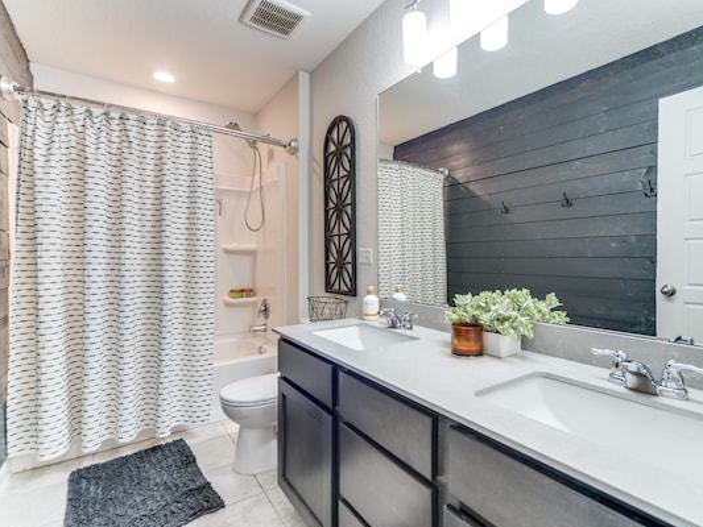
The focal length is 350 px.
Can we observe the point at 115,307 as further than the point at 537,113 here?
Yes

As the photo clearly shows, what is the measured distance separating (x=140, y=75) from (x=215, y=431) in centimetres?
261

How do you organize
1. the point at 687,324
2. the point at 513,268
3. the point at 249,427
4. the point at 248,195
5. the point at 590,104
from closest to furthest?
the point at 687,324 → the point at 590,104 → the point at 513,268 → the point at 249,427 → the point at 248,195

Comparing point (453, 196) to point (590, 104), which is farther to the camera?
point (453, 196)

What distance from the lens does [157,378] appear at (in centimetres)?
219

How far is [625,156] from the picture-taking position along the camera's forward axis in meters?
0.94

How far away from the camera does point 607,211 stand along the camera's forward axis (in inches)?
39.1

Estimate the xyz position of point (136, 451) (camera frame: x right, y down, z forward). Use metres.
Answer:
(-1.23, 1.09, 2.16)

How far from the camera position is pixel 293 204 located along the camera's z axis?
108 inches

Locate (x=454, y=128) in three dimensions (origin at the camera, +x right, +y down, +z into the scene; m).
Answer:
(0.45, -0.58, 1.48)

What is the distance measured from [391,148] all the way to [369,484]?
1.49m

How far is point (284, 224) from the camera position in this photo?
2.84 m

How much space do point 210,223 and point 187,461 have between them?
4.47 feet

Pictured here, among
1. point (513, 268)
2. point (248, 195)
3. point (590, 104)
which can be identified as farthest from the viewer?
point (248, 195)

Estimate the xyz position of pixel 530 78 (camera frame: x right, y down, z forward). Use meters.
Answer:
(0.64, -0.66, 1.21)

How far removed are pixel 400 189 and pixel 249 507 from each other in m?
1.65

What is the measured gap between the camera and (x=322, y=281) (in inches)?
98.3

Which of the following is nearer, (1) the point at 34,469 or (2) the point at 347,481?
(2) the point at 347,481

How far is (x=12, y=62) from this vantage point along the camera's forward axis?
7.05 ft

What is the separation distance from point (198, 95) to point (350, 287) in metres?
2.21

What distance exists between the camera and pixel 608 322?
990 mm

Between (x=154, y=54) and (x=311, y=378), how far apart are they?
2.45 metres

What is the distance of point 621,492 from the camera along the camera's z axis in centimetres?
47
